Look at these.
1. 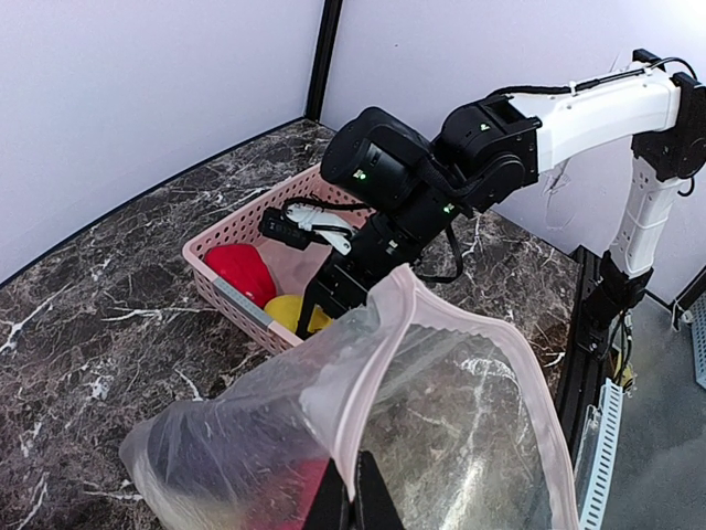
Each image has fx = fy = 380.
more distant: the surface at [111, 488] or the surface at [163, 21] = the surface at [163, 21]
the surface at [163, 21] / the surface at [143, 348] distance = 472 mm
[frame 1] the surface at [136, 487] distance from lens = 284 mm
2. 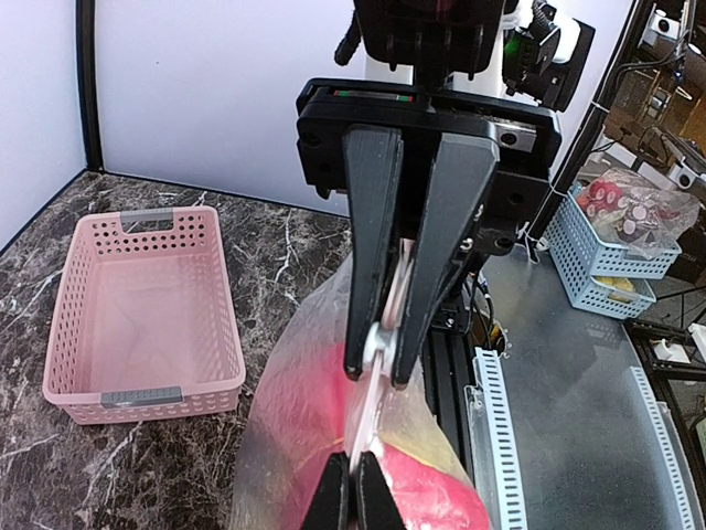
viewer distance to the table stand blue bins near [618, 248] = 552 mm
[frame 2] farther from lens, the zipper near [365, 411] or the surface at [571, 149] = the surface at [571, 149]
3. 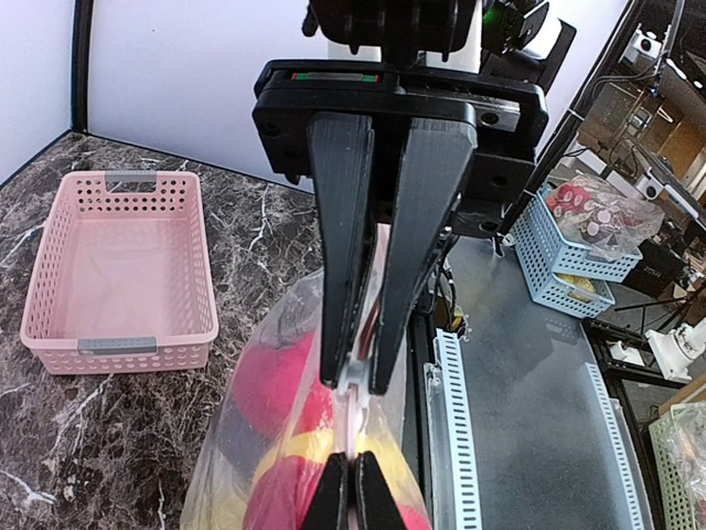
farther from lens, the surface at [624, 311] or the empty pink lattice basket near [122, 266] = the surface at [624, 311]
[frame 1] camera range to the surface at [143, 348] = 392 mm
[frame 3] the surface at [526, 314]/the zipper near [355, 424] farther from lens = the surface at [526, 314]
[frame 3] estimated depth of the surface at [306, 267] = 588 mm
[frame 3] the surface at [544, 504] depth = 404 mm
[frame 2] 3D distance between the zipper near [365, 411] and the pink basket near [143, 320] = 445 mm
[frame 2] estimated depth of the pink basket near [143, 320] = 448 mm
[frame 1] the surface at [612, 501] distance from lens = 338 mm
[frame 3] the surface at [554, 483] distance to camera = 432 mm
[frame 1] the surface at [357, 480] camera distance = 75 mm
